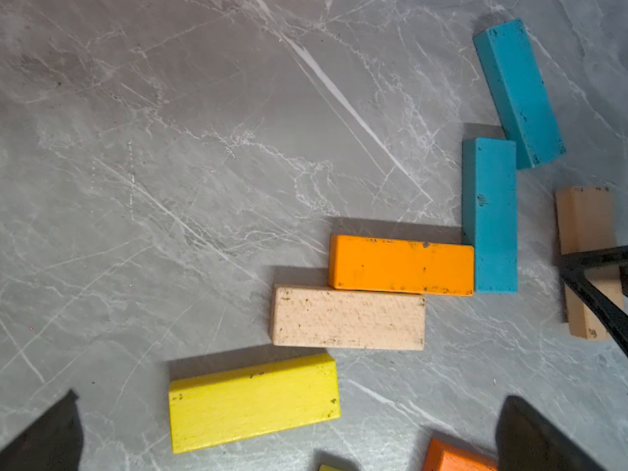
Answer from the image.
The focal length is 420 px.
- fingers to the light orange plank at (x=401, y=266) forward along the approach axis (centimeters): 13.4
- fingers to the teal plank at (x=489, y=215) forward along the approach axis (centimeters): 16.0
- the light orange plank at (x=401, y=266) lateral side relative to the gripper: right
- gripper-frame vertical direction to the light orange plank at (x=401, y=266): down
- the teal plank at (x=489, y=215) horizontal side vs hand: right
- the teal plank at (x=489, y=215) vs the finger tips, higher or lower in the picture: higher
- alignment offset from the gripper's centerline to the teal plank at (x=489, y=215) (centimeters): 12.0 to the right, then 4.6 down
